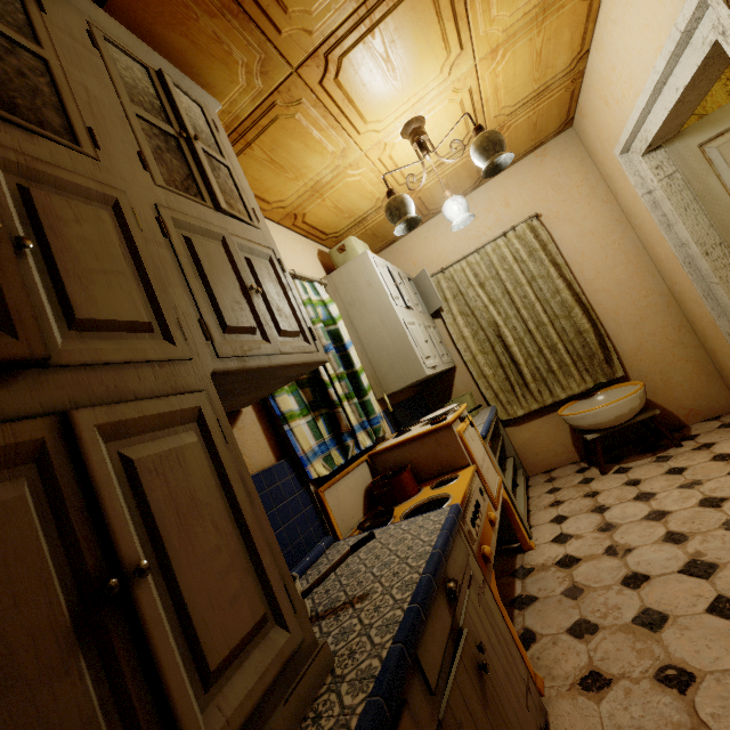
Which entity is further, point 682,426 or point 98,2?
point 682,426

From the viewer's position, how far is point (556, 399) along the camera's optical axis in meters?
3.56

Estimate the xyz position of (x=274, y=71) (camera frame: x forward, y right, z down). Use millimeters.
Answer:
(1723, -428, -1386)

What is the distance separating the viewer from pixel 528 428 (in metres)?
3.76

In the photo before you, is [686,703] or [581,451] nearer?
[686,703]

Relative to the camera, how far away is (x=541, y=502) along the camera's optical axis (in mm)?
3076

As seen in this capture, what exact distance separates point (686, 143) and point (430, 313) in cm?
229

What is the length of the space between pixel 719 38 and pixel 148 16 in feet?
7.65

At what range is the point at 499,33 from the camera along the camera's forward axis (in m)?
2.08

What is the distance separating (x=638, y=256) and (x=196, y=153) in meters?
3.68

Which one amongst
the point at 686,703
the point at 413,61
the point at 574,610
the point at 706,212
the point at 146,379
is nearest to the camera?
the point at 146,379

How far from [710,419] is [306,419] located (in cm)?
353

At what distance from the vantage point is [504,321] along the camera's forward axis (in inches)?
143

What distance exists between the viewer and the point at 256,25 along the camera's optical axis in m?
1.51

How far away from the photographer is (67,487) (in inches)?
22.0

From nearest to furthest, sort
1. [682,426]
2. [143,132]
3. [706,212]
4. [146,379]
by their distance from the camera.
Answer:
[146,379], [143,132], [706,212], [682,426]

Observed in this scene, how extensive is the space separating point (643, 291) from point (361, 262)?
2.59 m

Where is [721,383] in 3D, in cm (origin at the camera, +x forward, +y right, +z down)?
(313, 306, 16)

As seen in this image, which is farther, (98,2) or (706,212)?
(706,212)

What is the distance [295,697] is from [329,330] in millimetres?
2143

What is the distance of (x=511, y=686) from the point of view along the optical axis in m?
1.19

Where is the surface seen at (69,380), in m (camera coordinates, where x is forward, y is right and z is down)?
(0.63, -0.51, 0.03)

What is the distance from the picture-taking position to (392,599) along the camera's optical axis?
977mm
